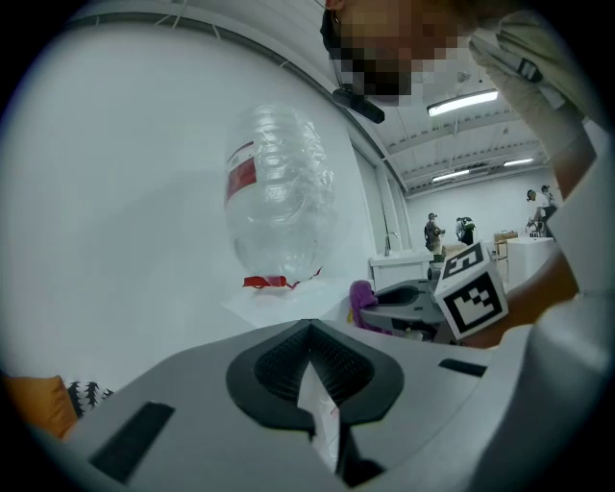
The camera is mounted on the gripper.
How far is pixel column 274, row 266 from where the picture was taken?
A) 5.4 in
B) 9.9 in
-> B
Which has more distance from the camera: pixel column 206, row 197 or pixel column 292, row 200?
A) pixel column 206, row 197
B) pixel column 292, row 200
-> A
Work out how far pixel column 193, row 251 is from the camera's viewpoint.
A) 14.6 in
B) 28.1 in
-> A
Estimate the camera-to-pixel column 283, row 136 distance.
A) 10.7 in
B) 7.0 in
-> A
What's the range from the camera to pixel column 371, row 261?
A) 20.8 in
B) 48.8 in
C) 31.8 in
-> B
